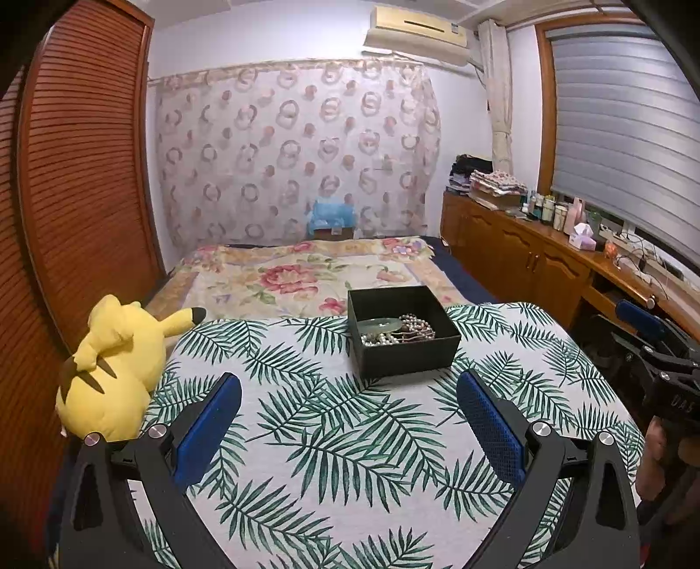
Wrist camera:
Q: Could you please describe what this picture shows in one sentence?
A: A gripper faces a surface covered with a leaf-patterned cloth, holding an open black box of beaded items and a yellow plush toy, with a flowery bed, wooden cabinets and a covered window in the room behind.
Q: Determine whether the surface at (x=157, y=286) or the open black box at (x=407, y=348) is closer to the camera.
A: The open black box at (x=407, y=348).
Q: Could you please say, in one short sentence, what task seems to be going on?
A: The gripper seems to be about to handle the open black box or the beaded items inside it.
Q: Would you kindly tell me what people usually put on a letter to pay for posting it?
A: A postage stamp
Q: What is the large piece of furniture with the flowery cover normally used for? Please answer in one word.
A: Sleeping
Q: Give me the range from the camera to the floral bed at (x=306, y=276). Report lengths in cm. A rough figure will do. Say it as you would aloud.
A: One hundred nineteen centimetres.
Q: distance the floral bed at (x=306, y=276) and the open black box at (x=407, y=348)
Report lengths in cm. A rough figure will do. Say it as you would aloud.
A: Ninety-three centimetres.
